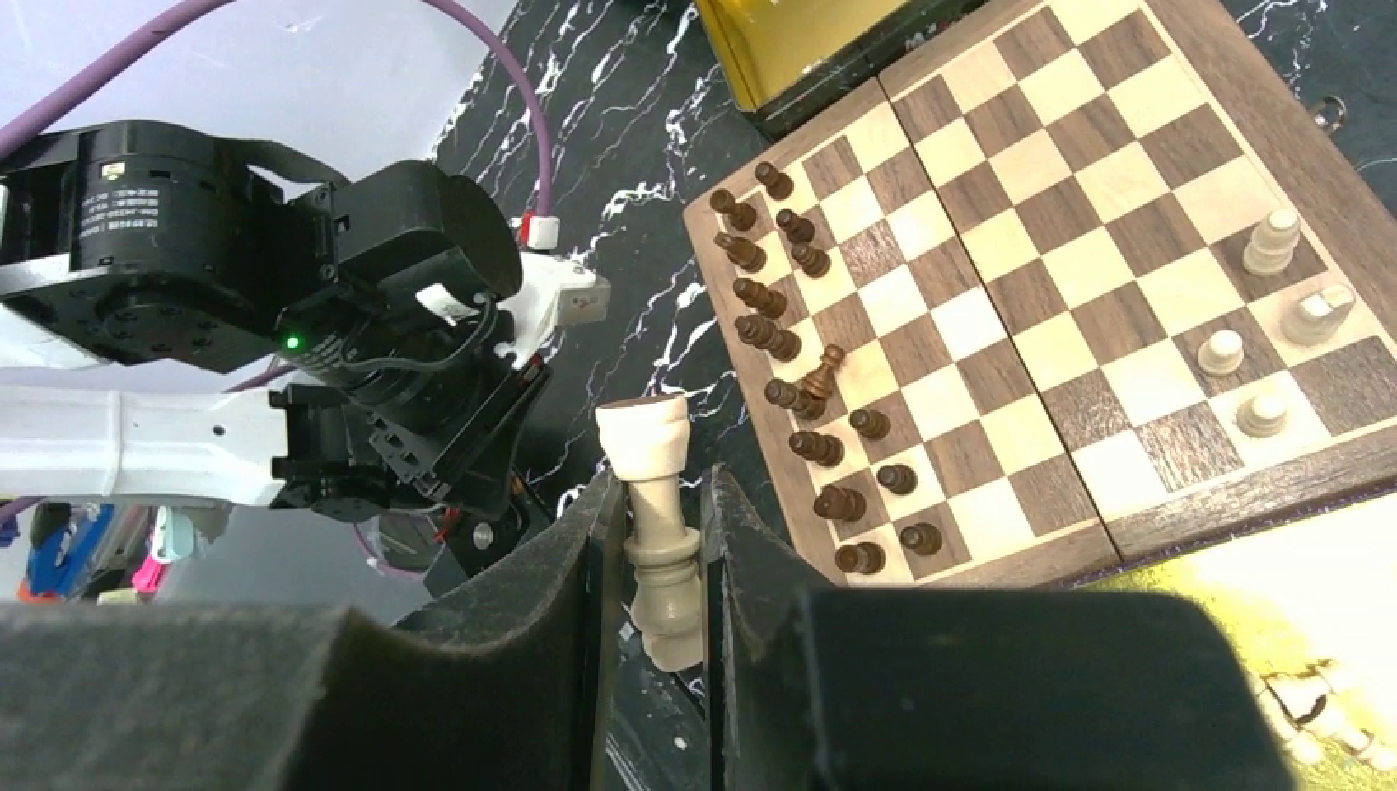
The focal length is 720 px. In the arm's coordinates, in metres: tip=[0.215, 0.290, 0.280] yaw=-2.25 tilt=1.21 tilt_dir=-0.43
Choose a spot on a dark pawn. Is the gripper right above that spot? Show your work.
Dark pawn: at (817, 449)
Where the gripper would land: (662, 487)
Offset right in the picture ≈ -0.054 m (measured parallel to the ground, though from here the point appears right of the landing spot)
Offset up in the picture ≈ 0.048 m
Picture right, in the arm's axes = (cos(yaw), sin(yaw)) = (cos(-2.25), sin(-2.25)) = (-0.628, -0.778)
Picture up, in the arm's axes = (-sin(yaw), cos(yaw)) = (0.778, -0.628)
Move = offset right * picture right + offset up * picture up = -0.054 * (-0.628, -0.778) + 0.048 * (0.778, -0.628) = (0.071, 0.012) m
Goal = tip + move = (0.215, 0.290) + (0.071, 0.012) = (0.286, 0.302) m
Length of the move = sqrt(0.071^2 + 0.012^2) = 0.072 m
Lined up (within 0.02 m)? 0.072 >= 0.02, so no
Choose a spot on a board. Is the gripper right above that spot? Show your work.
Board: at (900, 305)
Where the gripper would land: (662, 487)
Offset right in the picture ≈ -0.013 m (measured parallel to the ground, though from here the point appears right of the landing spot)
Offset up in the picture ≈ 0.124 m
Picture right, in the arm's axes = (cos(yaw), sin(yaw)) = (cos(-2.25), sin(-2.25)) = (-0.628, -0.778)
Picture up, in the arm's axes = (-sin(yaw), cos(yaw)) = (0.778, -0.628)
Move = offset right * picture right + offset up * picture up = -0.013 * (-0.628, -0.778) + 0.124 * (0.778, -0.628) = (0.105, -0.068) m
Goal = tip + move = (0.215, 0.290) + (0.105, -0.068) = (0.320, 0.222) m
Length of the move = sqrt(0.105^2 + (-0.068)^2) = 0.125 m
Lined up (within 0.02 m)? 0.125 >= 0.02, so no
